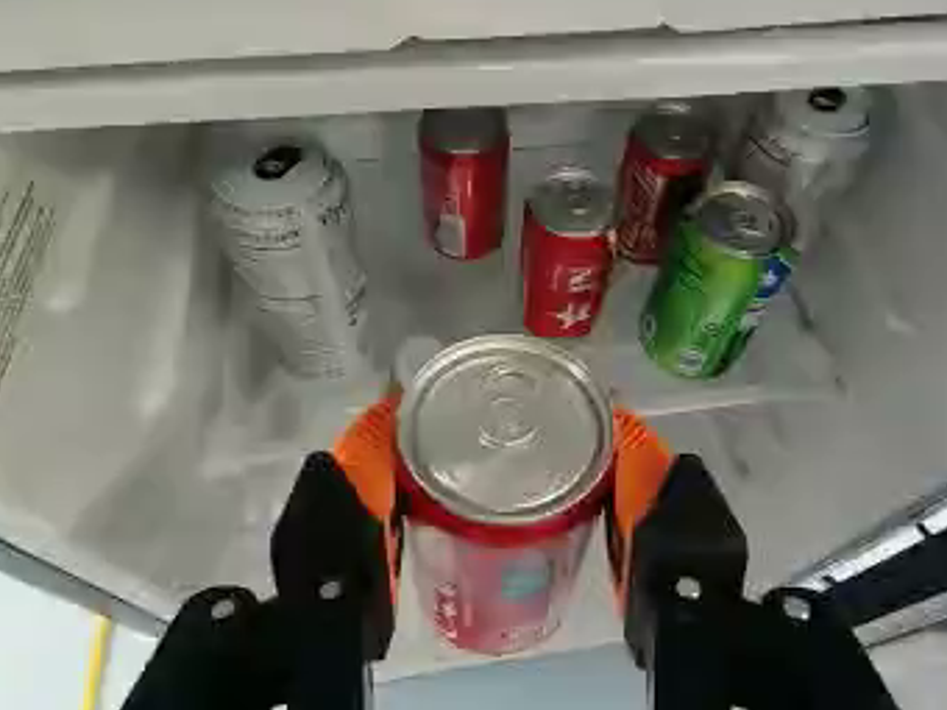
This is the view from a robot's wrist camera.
**Question:** To crop this photo so the white can at x=285, y=215 stays in but the small red can at x=508, y=419 is cut off, which side should I trim from, left or right?
**Answer:** Right.

**Question:** Would pushing the white can at x=285, y=215 to the left, as seen from the camera, move it toward the green can at x=731, y=235?
**Answer:** No.

**Question:** To drag the green can at x=731, y=235 toward the centre of the photo, which way should it be pulled, left or right?
**Answer:** Left.

**Question:** Making a collage where they overlap and the real depth order is kept, which of the small red can at x=508, y=419 or the green can at x=731, y=235 goes behind?
**Answer:** The green can.

